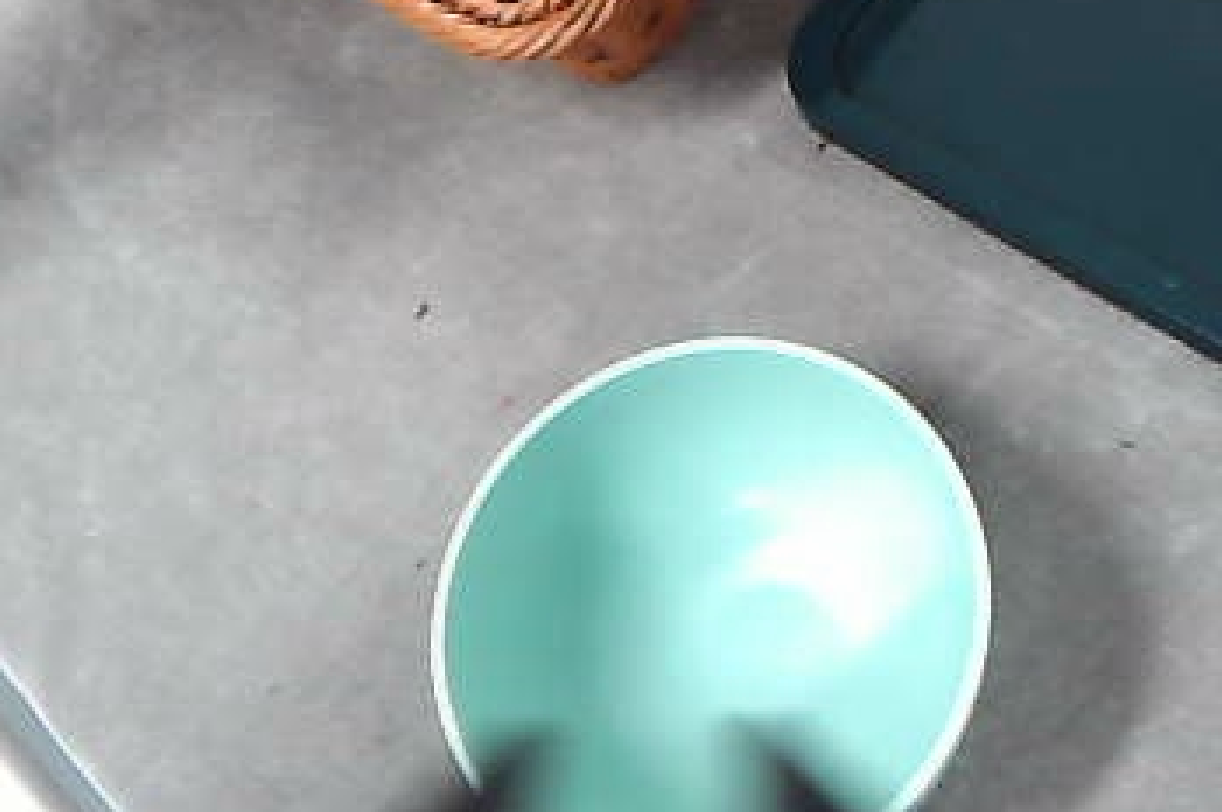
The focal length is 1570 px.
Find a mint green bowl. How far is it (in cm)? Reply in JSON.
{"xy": [712, 607], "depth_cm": 37.7}
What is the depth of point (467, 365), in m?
0.44
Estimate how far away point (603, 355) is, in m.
0.42
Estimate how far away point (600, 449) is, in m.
0.36
